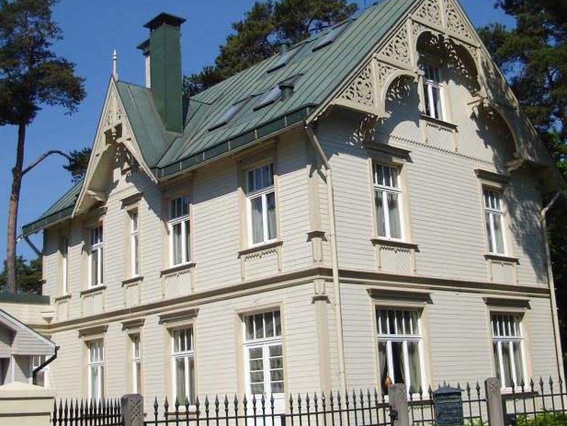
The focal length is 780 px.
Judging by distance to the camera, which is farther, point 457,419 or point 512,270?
point 512,270

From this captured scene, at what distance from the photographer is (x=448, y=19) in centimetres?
2133

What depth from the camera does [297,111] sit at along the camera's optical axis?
1697 centimetres

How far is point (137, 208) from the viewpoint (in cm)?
2292

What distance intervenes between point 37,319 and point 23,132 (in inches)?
611

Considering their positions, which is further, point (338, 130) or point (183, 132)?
point (183, 132)

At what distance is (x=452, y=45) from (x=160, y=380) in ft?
39.6

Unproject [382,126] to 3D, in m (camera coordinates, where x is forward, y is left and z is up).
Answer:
(19.08, -2.44, 2.12)

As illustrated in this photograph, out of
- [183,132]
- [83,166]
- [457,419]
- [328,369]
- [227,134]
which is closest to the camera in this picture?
[457,419]

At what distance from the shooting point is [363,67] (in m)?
18.1

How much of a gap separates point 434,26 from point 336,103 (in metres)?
5.20

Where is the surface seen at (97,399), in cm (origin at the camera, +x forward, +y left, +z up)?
(2393, 564, -568)

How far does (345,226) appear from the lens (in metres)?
17.5

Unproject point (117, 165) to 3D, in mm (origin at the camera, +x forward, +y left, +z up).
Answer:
(24106, 5087, 1463)

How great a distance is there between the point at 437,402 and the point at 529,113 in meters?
18.8

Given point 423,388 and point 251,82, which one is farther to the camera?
point 251,82

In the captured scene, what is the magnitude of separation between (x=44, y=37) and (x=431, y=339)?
28865 mm

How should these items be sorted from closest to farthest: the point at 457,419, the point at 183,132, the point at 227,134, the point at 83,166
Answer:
the point at 457,419
the point at 227,134
the point at 183,132
the point at 83,166

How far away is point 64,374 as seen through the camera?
25.4 meters

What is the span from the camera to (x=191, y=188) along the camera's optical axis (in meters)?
20.6

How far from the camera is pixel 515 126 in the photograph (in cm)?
2281

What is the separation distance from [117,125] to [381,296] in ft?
32.8

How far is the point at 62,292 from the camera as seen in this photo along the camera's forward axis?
86.0 ft
